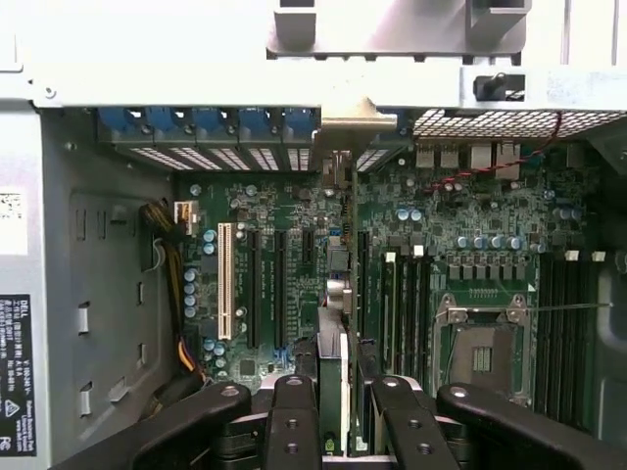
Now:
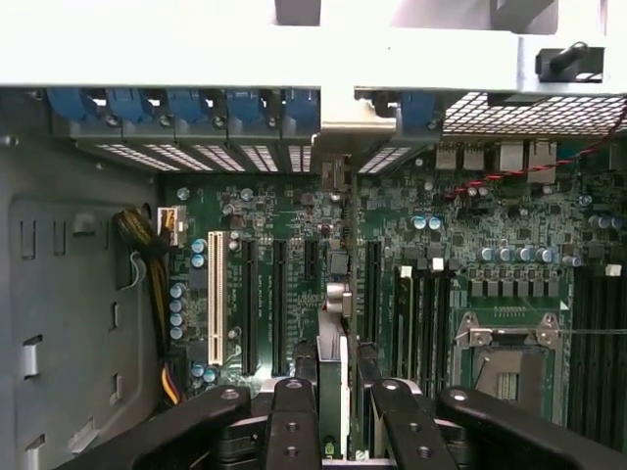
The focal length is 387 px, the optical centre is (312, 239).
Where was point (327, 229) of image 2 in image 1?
[322, 221]
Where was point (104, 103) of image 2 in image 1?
[139, 115]
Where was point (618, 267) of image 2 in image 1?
[576, 253]
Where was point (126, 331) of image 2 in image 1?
[149, 308]
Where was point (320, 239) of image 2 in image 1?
[316, 229]
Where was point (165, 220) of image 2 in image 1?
[181, 213]
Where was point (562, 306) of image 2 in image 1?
[530, 288]
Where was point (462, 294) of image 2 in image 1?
[442, 277]
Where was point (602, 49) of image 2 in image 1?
[523, 76]
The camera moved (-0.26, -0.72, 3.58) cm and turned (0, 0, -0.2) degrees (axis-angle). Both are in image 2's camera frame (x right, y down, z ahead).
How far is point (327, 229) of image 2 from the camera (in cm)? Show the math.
In image 1: (322, 221)
Lens distortion: small
Corrected for the turn = (322, 221) rotated by (0, 0, 0.2) degrees = (322, 221)
Shift in y = 221 - 229 = -8 px, too small to triangulate
Depth by eye ~ 25.5 cm
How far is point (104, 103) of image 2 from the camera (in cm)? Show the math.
In image 1: (139, 115)
Lens distortion: small
Corrected for the turn = (139, 115) rotated by (0, 0, 0.2) degrees = (139, 114)
Shift in x = 139 - 104 = 35 px
Pixels from centre = 139 - 312 = -173 px
Depth = (focal length * move right - pixels from centre * move ahead) / shift = (387 * (-0.26) - (-173) * 3.58) / 35 = (-100.62 - (-619.34)) / 35 = 518.72 / 35 = 14.8 cm
